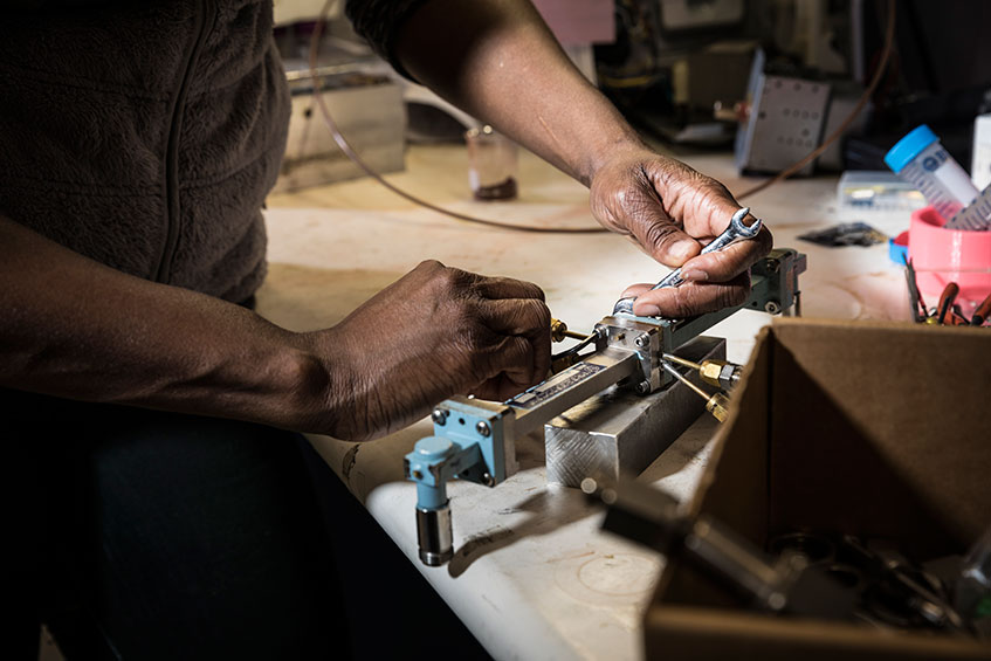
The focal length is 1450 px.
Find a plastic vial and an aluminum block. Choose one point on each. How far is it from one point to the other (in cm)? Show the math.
Plastic vial: pixel (931, 171), depth ≈ 107.9 cm
Aluminum block: pixel (624, 426), depth ≈ 83.9 cm
Gap across the image ≈ 30.4 cm
Depth gap = 107.9 − 83.9 = 24.0 cm
Straight-line distance = √(gap across the image² + depth gap²) = √(30.4² + 24.0²) = 38.7 cm
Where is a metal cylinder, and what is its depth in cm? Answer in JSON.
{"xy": [434, 535], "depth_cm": 78.1}
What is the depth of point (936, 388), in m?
0.739
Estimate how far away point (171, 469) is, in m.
1.041
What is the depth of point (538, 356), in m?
0.896
